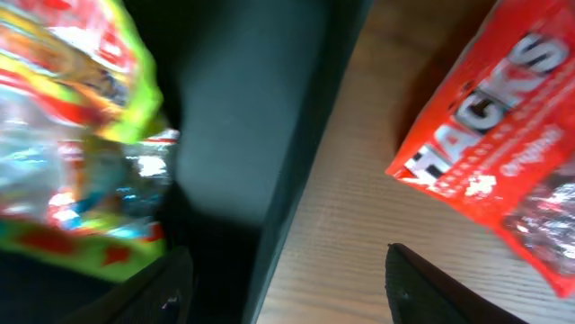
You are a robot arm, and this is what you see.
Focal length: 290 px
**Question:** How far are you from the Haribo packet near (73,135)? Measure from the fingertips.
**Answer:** 12 cm.

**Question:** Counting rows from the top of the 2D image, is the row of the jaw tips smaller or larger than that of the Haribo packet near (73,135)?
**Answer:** Larger.

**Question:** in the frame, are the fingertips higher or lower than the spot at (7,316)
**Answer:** Higher.

